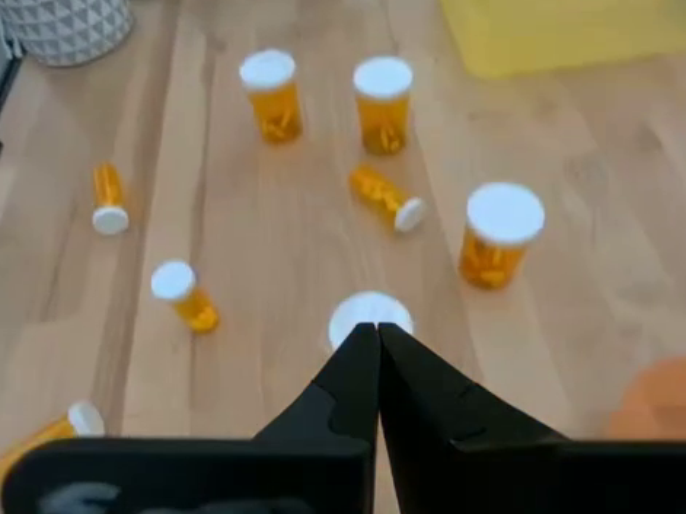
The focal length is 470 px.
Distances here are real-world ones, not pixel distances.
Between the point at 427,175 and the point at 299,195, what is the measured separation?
10.6 centimetres

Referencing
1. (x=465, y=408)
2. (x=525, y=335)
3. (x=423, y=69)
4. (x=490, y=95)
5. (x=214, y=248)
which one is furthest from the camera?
(x=423, y=69)

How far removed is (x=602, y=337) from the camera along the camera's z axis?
0.30 metres

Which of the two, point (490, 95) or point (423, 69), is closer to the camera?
point (490, 95)

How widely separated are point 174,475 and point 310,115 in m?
0.43

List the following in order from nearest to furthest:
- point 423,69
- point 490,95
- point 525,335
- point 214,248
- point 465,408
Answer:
point 465,408 < point 525,335 < point 214,248 < point 490,95 < point 423,69

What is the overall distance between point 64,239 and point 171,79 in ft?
0.68

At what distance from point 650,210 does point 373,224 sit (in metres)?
0.20

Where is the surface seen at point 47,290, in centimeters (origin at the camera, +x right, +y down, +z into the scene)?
(-23.2, 2.6, 36.0)

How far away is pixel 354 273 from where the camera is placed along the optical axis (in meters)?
0.34

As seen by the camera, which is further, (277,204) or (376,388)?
(277,204)

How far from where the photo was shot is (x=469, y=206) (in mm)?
288

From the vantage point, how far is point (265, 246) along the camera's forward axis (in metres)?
0.36

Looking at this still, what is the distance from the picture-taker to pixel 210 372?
31.5cm

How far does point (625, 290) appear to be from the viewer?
32.0 cm

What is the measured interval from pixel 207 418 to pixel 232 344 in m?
0.05

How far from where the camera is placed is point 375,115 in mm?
369

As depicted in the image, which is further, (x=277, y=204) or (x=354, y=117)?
(x=354, y=117)

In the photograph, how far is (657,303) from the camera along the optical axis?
314 mm

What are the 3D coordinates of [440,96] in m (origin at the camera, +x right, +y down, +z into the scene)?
(0.089, -0.146, 0.435)

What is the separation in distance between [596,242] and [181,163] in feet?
1.13

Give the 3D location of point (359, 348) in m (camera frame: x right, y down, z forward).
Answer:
(0.003, 0.017, 0.090)

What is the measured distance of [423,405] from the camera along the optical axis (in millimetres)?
69
